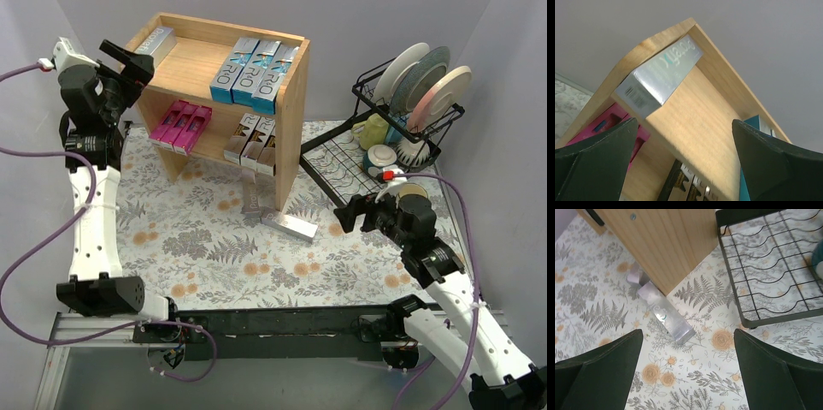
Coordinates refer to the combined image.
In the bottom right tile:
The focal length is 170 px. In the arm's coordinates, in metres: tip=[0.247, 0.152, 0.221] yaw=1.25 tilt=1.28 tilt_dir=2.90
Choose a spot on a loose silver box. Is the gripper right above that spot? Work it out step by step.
Loose silver box: pixel (666, 318)
Spot straight below the gripper: (713, 359)
Offset right in the picture ~ -0.093 m
Offset up in the picture ~ 0.083 m
Picture right, in the arm's axes = (cos(yaw), sin(yaw)) = (cos(1.25), sin(1.25)) = (0.315, 0.949)
Picture up, in the arm's axes = (-sin(yaw), cos(yaw)) = (-0.949, 0.315)
Move = offset right * picture right + offset up * picture up = -0.093 * (0.315, 0.949) + 0.083 * (-0.949, 0.315) = (-0.108, -0.062) m
New position = tip + move = (0.247, 0.152) + (-0.108, -0.062) = (0.139, 0.090) m
Distance to move = sqrt((-0.108)**2 + (-0.062)**2) = 0.125 m
Lined up (within 0.02 m)? 0.125 >= 0.02, so no
